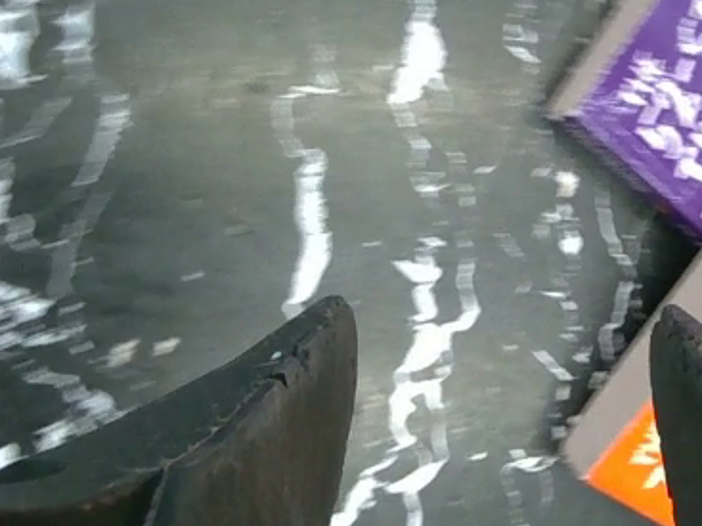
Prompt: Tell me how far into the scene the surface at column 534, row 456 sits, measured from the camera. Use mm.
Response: Maybe 298 millimetres.

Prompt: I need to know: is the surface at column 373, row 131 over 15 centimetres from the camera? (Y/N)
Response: Y

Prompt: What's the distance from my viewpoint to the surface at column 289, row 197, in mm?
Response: Its depth is about 267 millimetres.

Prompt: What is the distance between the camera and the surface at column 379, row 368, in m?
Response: Roughly 0.280 metres from the viewpoint.

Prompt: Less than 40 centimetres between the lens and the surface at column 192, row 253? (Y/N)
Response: Y

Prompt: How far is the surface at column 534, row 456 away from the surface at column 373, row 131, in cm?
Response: Roughly 13.0 centimetres.

